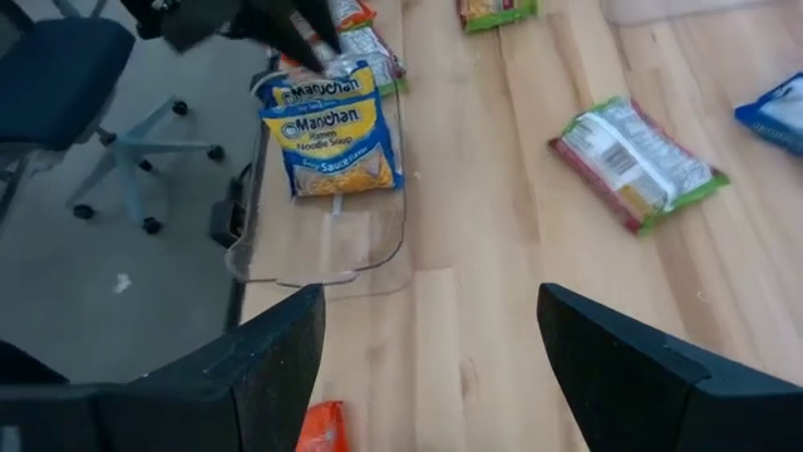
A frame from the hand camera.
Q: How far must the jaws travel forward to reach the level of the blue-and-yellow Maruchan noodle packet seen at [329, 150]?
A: Roughly 35.9 cm ahead of the tips.
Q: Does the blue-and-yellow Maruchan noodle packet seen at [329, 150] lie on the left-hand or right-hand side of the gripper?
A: Looks like left.
